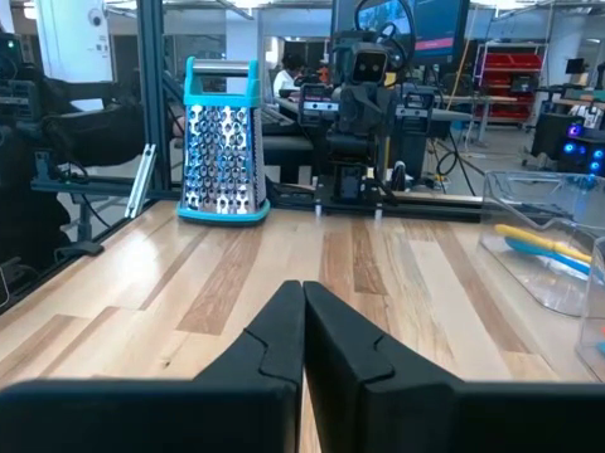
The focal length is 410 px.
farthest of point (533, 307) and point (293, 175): point (293, 175)
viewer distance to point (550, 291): 523 mm
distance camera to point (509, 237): 633 mm
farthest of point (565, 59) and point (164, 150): point (565, 59)
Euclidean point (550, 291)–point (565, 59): 5567 mm
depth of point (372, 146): 712 mm
